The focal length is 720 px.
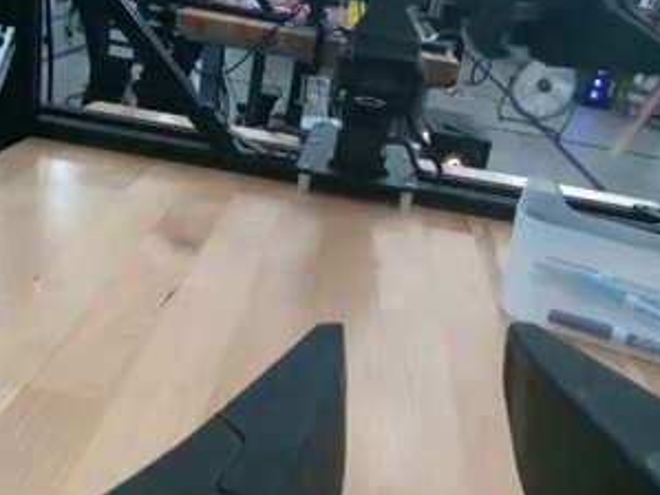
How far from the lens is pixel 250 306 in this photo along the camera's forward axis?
0.495m

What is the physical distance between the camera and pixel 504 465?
389 mm

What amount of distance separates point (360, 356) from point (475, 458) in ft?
0.341

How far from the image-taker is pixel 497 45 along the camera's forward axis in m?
0.428

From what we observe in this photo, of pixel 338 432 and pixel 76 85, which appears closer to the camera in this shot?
pixel 338 432

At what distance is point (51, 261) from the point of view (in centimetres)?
50.0

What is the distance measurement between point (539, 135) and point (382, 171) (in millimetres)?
2887

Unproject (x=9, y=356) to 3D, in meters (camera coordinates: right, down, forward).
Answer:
(-0.175, 0.060, 0.392)

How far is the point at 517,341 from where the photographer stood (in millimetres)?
98

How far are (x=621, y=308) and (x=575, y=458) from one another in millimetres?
482

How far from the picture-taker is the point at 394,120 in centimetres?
72.2

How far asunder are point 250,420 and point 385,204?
2.216ft

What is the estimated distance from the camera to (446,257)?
64.3 cm

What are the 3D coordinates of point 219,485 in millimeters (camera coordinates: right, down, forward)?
(-10, 21, 62)

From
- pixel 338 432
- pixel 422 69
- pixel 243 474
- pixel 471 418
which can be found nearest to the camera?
pixel 243 474

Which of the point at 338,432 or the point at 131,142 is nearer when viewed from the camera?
the point at 338,432

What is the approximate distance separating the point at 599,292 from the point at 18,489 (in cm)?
40.2

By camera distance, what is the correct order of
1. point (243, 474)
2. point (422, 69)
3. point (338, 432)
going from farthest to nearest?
point (422, 69)
point (338, 432)
point (243, 474)

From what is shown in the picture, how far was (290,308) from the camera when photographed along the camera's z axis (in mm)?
502

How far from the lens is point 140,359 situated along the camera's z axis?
0.413 metres

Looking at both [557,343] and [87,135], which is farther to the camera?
[87,135]

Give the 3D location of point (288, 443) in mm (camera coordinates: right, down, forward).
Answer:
(-4, 19, 69)

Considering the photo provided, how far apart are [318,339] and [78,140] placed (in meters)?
0.695
